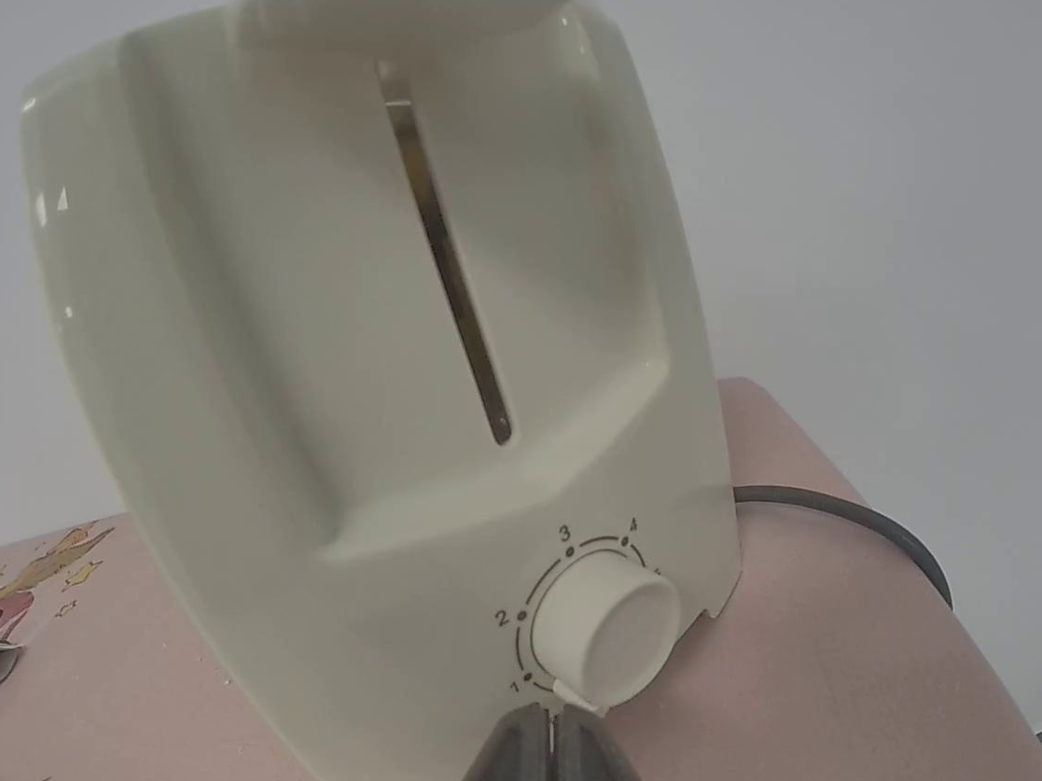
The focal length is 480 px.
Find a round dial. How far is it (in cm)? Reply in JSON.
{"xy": [609, 618], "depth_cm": 8.1}
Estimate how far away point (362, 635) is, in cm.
7.0
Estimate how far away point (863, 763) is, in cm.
8.5
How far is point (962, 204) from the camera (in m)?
0.238
